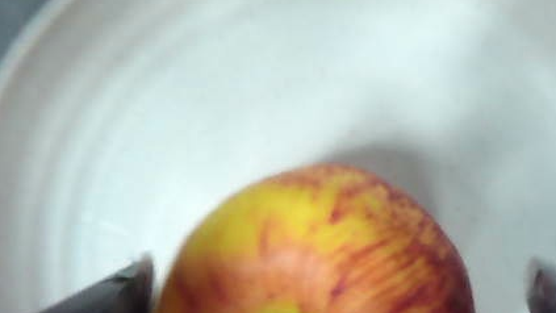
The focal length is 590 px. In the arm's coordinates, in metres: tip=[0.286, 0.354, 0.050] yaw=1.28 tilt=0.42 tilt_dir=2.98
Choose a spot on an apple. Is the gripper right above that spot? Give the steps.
Apple: at (314, 309)
Spot straight below the gripper: (343, 274)
Error right in the image ≈ -0.004 m
Error up in the image ≈ -0.002 m
Image right, in the arm's axes = (cos(yaw), sin(yaw)) = (cos(1.28), sin(1.28)) = (0.287, 0.958)
Image up, in the arm's axes = (-sin(yaw), cos(yaw)) = (-0.958, 0.287)
Move = error right · image right + error up · image up = -0.004 · (0.287, 0.958) + (-0.002) · (-0.958, 0.287) = (0.001, -0.004) m
Goal = tip + move = (0.286, 0.354) + (0.001, -0.004) = (0.287, 0.350) m
Distance to move = √(0.001² + (-0.004)²) = 0.004 m
Lined up (within 0.02 m)? 0.004 < 0.02, so yes
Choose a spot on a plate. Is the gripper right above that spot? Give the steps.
Plate: at (396, 30)
Spot straight below the gripper: (343, 274)
Error right in the image ≈ 0.012 m
Error up in the image ≈ 0.066 m
Image right, in the arm's axes = (cos(yaw), sin(yaw)) = (cos(1.28), sin(1.28)) = (0.287, 0.958)
Image up, in the arm's axes = (-sin(yaw), cos(yaw)) = (-0.958, 0.287)
Move = error right · image right + error up · image up = 0.012 · (0.287, 0.958) + 0.066 · (-0.958, 0.287) = (-0.060, 0.030) m
Goal = tip + move = (0.286, 0.354) + (-0.060, 0.030) = (0.226, 0.384) m
Distance to move = √((-0.060)² + 0.030²) = 0.067 m
Lined up (within 0.02 m)? 0.067 ≥ 0.02, so no
